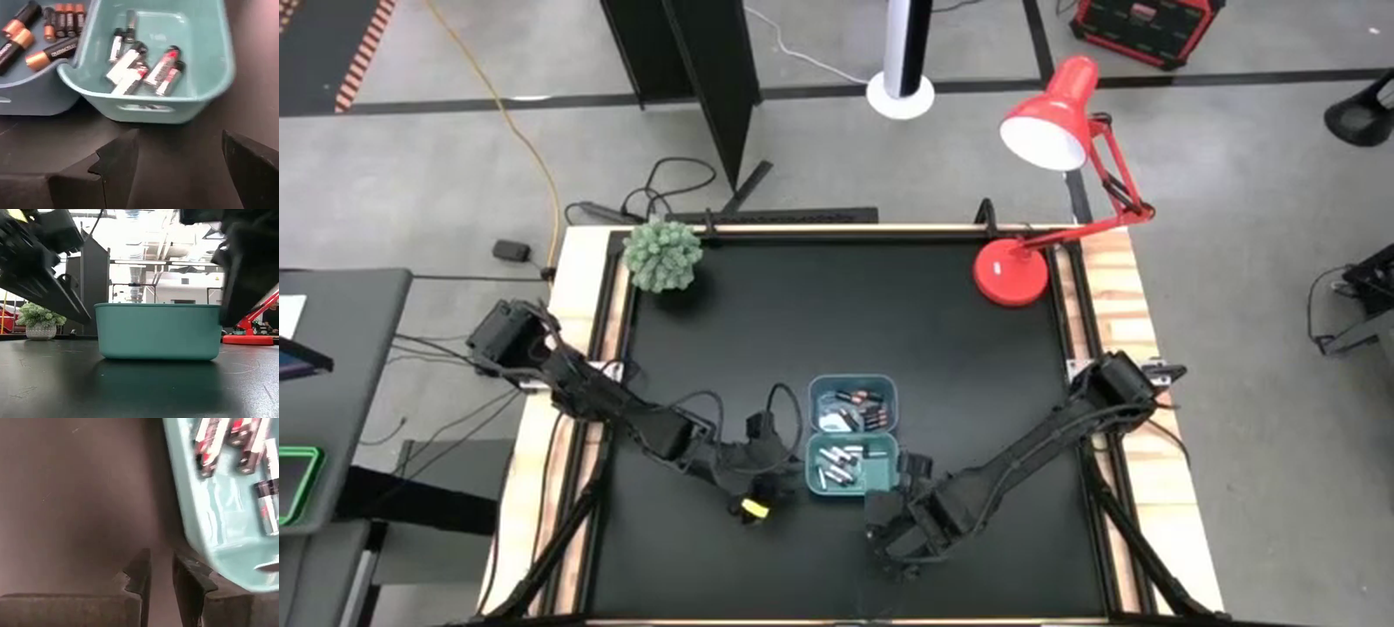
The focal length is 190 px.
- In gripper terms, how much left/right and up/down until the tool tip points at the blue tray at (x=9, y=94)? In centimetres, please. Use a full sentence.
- In its own frame, the gripper should go toward the blue tray at (x=9, y=94) by 10.9 centimeters to the left and 2.1 centimeters up.
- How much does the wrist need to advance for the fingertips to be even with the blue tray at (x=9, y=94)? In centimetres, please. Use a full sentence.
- Only counting the approach direction, the blue tray at (x=9, y=94) is forward of the fingertip plane by 1.9 centimeters.
